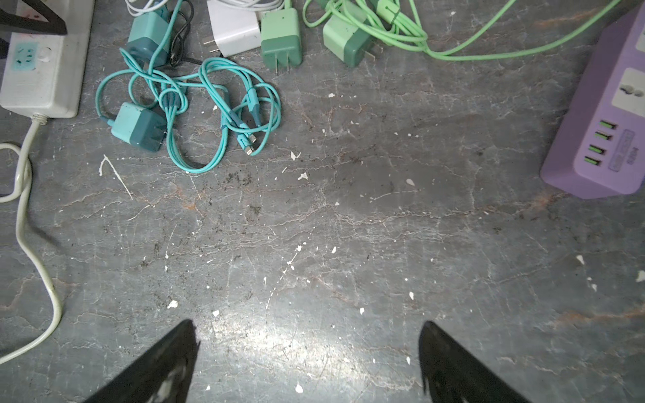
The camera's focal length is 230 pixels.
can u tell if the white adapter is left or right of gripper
left

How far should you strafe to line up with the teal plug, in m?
left: 0.185 m

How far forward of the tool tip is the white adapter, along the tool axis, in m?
0.232 m

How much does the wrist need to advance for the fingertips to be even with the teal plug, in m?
0.198 m

